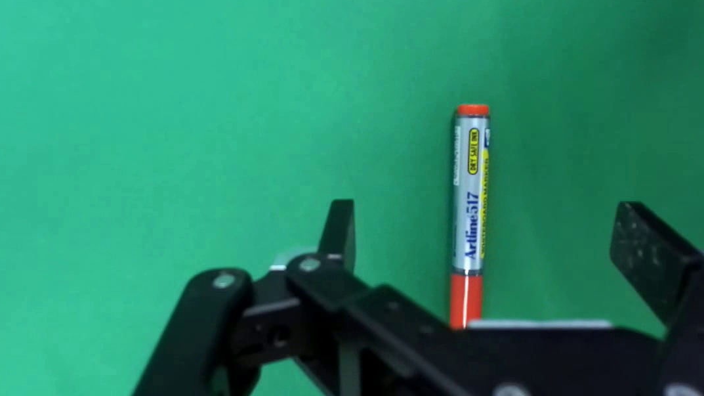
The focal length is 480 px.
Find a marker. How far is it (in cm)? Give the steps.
Position in the image: (471, 131)
Edges: (452, 216), (484, 216)
Apparent size = 484 - 452 = 32 px
True size: about 1.7 cm
Distance = focal length * true size / apparent size = 480 * 1.7 / 32 = 25.5 cm
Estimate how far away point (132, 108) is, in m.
0.258
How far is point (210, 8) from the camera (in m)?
0.257
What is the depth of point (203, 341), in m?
0.089
